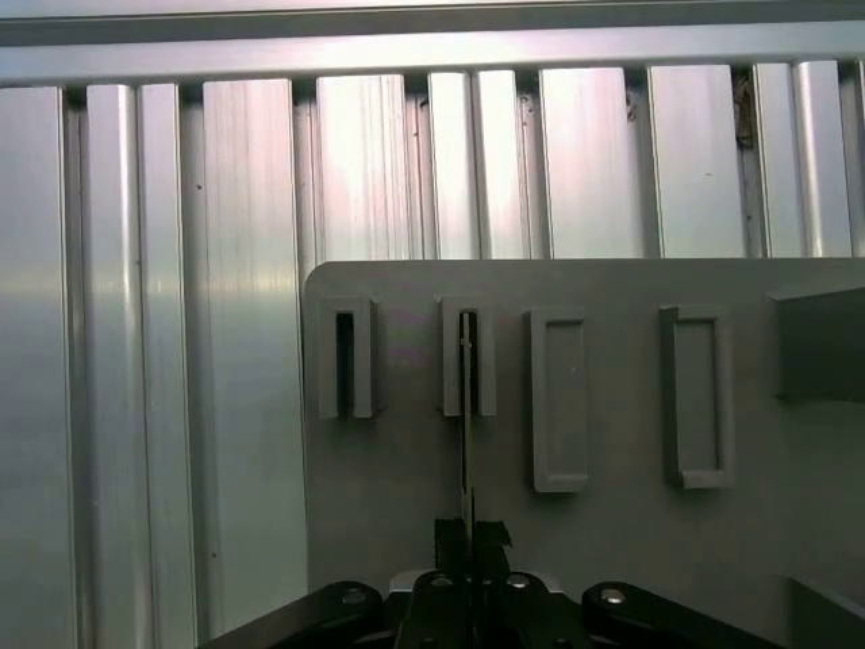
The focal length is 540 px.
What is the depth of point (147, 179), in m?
0.19
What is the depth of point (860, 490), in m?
0.18
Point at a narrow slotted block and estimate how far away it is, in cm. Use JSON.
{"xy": [695, 337], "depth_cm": 17.2}
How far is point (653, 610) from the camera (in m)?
0.10
